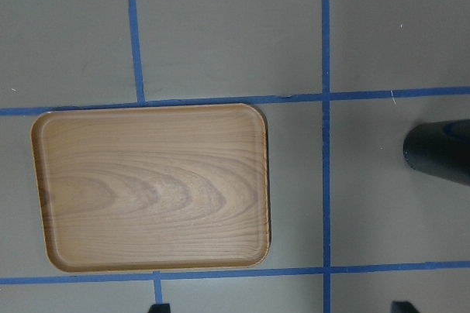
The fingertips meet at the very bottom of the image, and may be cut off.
Operator: How far are the gripper fingertips from the tray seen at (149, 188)?
A: 36.7 centimetres
B: 70.2 centimetres
C: 10.0 centimetres
D: 19.2 centimetres
Robot: A
